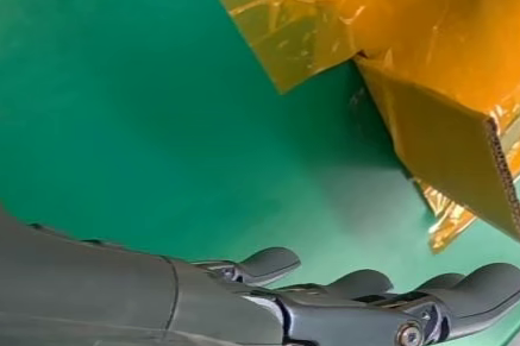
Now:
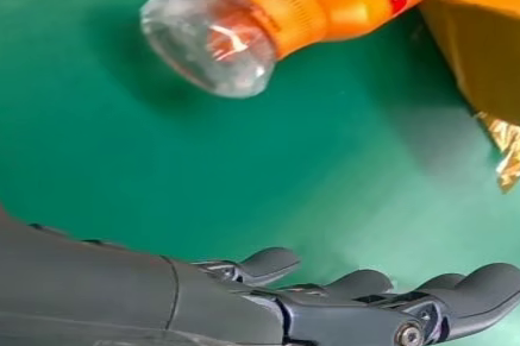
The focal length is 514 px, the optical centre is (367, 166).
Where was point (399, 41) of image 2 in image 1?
[338, 102]
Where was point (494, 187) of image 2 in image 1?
[425, 248]
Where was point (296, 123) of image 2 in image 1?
[215, 181]
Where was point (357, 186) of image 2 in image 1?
[275, 244]
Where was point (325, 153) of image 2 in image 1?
[243, 212]
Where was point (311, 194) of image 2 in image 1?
[223, 251]
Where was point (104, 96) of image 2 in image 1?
[1, 152]
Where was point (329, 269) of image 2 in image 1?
hidden
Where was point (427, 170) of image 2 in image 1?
[354, 230]
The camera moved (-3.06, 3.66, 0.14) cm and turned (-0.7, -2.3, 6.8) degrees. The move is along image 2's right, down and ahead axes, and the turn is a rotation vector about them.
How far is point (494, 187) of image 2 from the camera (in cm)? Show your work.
Match in image 1: (425, 248)
Lens distortion: small
With the camera's turn undone = (425, 248) rotated by (0.7, 2.3, -6.8) degrees = (455, 233)
Shift in y = 233 − 187 = 46 px
Pixels from centre = 233 − 166 = 67 px
Depth = (focal length × move down − pixels from centre × move ahead) ÷ shift = (514 × 3.66 − 67 × 0.14) ÷ 46 = (1881.24 − 9.38) ÷ 46 = 1871.86 ÷ 46 = 40.7 cm
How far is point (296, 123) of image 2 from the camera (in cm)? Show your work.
Match in image 1: (215, 181)
Lens distortion: small
With the camera's turn undone = (215, 181) rotated by (0.7, 2.3, -6.8) degrees = (240, 191)
Shift in y = 191 − 123 = 68 px
Pixels from centre = 191 − 166 = 25 px
Depth = (focal length × move down − pixels from centre × move ahead) ÷ shift = (514 × 3.66 − 25 × 0.14) ÷ 68 = (1881.24 − 3.5) ÷ 68 = 1877.74 ÷ 68 = 27.6 cm
